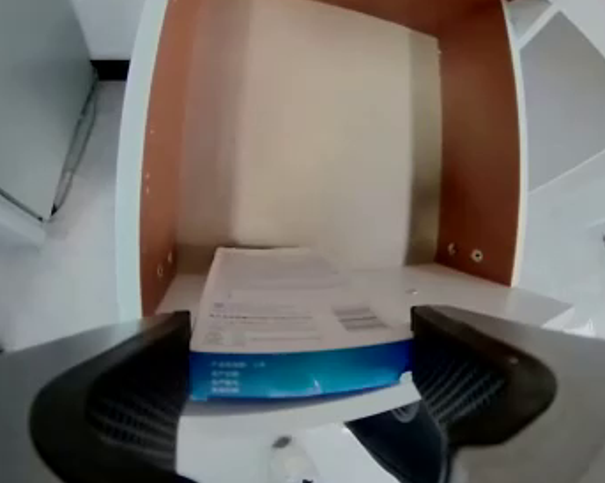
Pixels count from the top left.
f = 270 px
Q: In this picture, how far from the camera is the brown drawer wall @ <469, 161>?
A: Approx. 9.0 in.
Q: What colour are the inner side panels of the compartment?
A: The inner side panels are reddish-brown.
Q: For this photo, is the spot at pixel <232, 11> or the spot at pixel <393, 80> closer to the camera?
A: The spot at pixel <232, 11>.
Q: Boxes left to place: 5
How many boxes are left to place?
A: There are 5 boxes left to place.
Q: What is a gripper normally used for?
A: A gripper is normally used for grasping, holding and moving objects.
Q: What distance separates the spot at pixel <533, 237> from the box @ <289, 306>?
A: Approx. 52.7 in.
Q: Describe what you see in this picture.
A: A gripper with two black fingertips is holding a white and blue printed box at the front of an open compartment with brown sides and a pale back.
